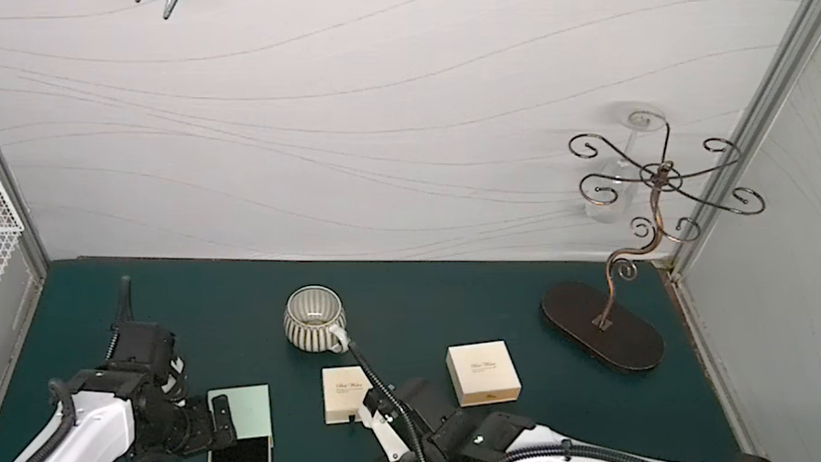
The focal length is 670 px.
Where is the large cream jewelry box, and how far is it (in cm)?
(482, 374), 104.7 cm
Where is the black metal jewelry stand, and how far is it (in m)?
(585, 314), 1.136 m
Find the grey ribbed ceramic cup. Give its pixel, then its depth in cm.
(321, 325), 105.5 cm
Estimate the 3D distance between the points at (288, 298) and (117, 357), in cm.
39.7
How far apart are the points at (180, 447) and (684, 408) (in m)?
0.777
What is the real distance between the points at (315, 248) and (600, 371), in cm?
53.7
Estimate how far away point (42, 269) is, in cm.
124.2
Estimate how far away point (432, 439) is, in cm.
68.2
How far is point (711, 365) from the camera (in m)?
1.160
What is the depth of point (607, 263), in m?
1.056
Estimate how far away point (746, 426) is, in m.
1.089
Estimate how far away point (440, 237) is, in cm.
121.1
